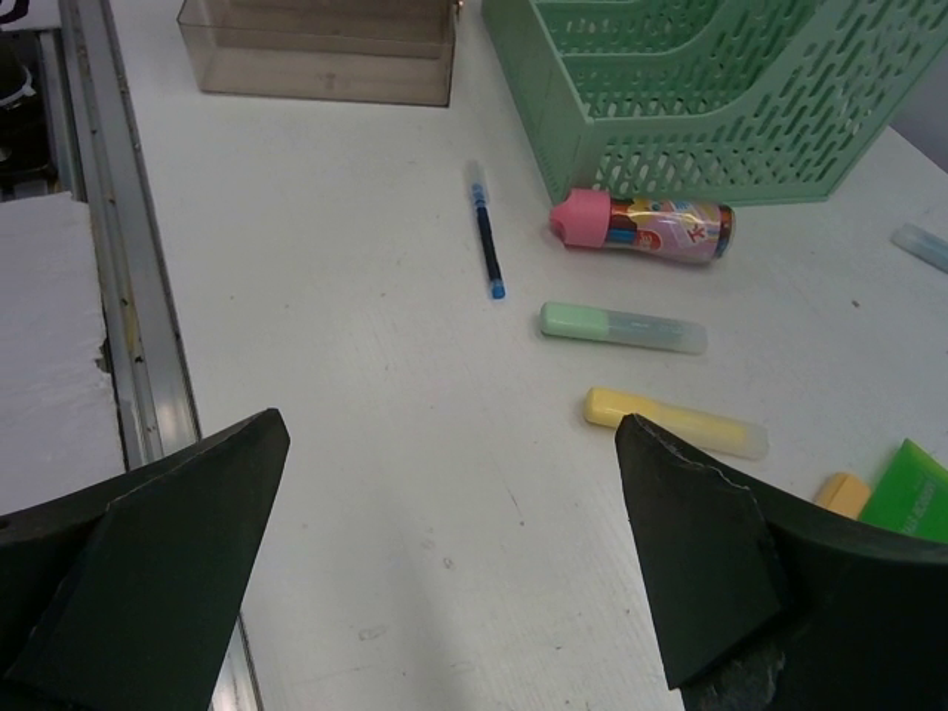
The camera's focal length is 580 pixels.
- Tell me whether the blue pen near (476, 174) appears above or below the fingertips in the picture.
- In the picture, the blue pen near (476, 174) is above the fingertips.
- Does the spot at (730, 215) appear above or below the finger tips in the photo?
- In the photo, the spot at (730, 215) is above the finger tips.
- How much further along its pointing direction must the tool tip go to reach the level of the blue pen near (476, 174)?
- In the pointing direction, the distance still to close between the jaws and the blue pen near (476, 174) is 0.353 metres.
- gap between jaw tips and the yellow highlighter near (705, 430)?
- Right now, the yellow highlighter near (705, 430) is 0.262 metres from the gripper tips.
